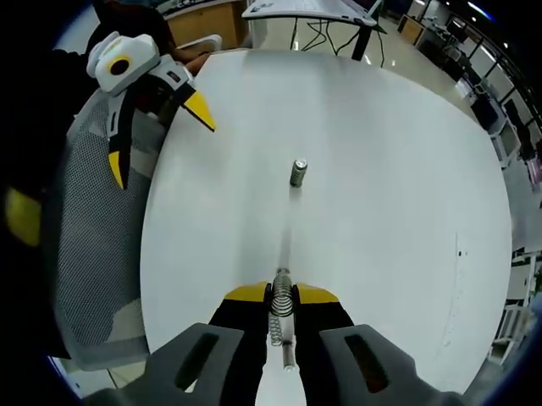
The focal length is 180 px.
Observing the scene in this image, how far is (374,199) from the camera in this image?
0.765ft

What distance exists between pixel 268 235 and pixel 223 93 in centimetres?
27.5

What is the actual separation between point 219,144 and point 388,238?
0.287 metres

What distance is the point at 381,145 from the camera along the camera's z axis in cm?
25.6

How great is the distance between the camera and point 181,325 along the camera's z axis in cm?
18.8

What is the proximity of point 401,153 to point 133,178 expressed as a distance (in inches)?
18.05

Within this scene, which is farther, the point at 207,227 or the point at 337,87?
the point at 337,87

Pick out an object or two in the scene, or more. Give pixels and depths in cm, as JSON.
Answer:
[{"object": "spring", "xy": [279, 307], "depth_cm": 10.3}, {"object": "sprung pin", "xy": [298, 172], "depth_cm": 18.9}]

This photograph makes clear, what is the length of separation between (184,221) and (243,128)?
16.6cm

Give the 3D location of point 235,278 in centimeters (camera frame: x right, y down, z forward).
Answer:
(-5.5, 9.1, 20.8)

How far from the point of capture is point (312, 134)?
0.257m

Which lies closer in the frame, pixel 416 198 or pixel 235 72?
pixel 416 198

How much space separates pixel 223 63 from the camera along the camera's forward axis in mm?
311

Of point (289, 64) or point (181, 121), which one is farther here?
point (289, 64)

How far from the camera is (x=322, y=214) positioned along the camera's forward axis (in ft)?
0.747

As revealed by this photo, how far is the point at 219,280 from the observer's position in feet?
0.678

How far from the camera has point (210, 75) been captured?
0.983ft

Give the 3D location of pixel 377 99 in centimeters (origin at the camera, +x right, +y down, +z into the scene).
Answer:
(20.7, -22.5, 28.5)
